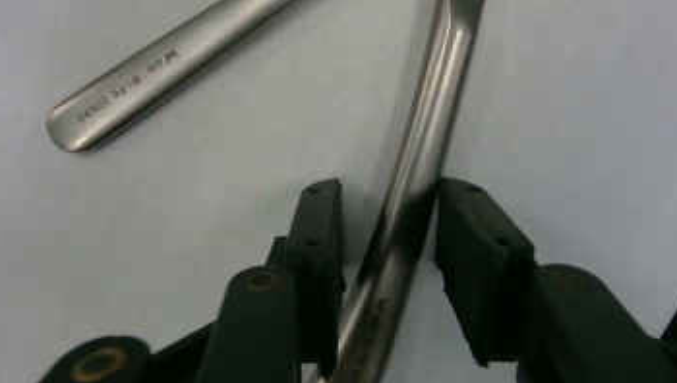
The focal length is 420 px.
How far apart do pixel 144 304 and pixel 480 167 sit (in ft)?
0.31

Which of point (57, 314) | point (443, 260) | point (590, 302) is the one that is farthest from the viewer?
point (57, 314)

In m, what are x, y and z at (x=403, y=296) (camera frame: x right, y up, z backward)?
(0.017, -0.027, -0.109)

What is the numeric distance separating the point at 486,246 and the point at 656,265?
0.07m

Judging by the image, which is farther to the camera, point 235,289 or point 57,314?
point 57,314

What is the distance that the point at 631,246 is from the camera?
10.8cm

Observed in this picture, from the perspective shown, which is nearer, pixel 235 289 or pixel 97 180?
pixel 235 289

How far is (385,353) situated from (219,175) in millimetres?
63

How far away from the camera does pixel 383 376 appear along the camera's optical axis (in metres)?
0.11

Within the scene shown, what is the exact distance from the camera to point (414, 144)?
0.11 metres

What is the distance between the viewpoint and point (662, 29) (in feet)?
0.34

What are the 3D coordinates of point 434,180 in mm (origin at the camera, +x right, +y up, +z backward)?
(25, 3, -107)

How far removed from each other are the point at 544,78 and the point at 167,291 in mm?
113

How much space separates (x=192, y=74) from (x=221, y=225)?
0.04 metres

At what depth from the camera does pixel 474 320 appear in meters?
0.08

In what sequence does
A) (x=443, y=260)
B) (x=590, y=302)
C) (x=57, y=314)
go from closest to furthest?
(x=590, y=302), (x=443, y=260), (x=57, y=314)

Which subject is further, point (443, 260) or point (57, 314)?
point (57, 314)

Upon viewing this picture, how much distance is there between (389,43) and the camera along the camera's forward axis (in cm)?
10.4

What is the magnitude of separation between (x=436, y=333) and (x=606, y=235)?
0.172 feet

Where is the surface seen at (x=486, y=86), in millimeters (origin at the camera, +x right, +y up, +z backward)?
(38, 27, -105)

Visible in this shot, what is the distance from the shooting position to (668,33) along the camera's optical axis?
102 mm

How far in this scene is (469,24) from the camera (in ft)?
0.34

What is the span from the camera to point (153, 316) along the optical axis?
11.4 cm
